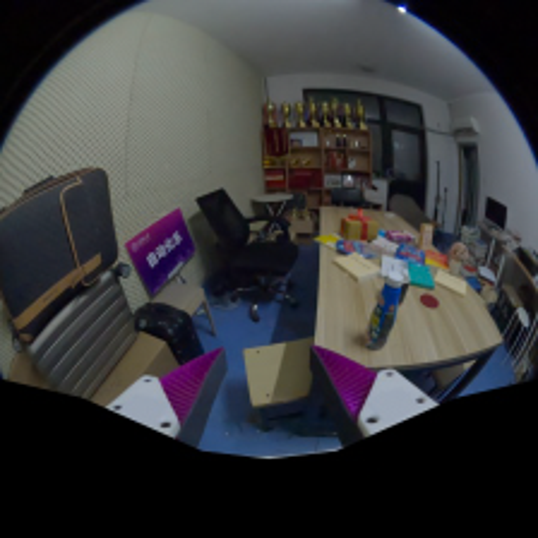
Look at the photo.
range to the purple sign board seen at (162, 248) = 1.343 m.
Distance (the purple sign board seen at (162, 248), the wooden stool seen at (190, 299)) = 0.439 m.
